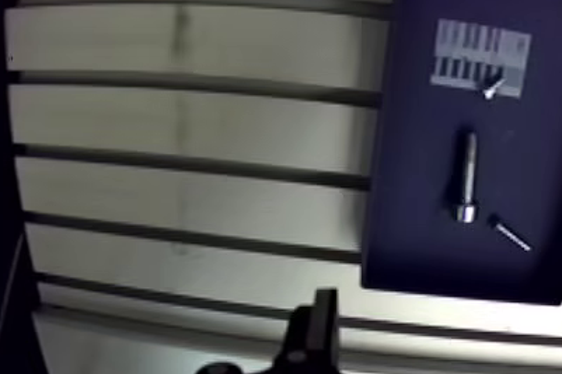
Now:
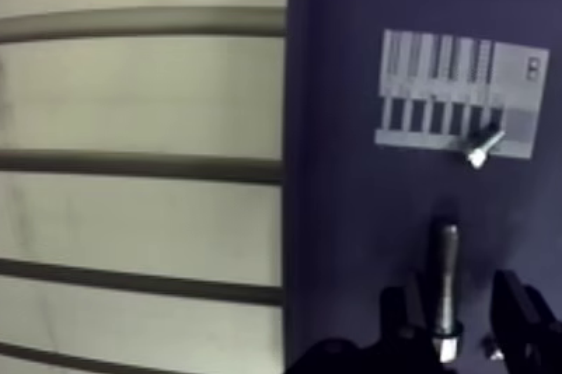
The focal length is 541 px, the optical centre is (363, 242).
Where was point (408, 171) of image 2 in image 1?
[448, 101]
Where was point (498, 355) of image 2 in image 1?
[499, 228]
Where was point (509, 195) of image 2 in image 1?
[506, 119]
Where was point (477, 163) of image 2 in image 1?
[488, 96]
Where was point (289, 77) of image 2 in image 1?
[392, 38]
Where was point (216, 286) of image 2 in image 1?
[317, 175]
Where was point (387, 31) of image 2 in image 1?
[441, 19]
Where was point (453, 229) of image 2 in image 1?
[473, 135]
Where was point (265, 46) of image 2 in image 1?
[369, 23]
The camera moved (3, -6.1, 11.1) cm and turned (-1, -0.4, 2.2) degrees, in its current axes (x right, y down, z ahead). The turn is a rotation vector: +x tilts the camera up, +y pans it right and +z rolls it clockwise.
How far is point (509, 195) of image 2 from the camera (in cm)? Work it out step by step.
Same point in image 1: (506, 119)
Lens distortion: too large to triangulate
Estimated depth ≈ 17.2 cm
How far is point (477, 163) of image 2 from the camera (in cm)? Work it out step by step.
Same point in image 1: (488, 96)
Lens distortion: too large to triangulate
Estimated depth ≈ 15.9 cm
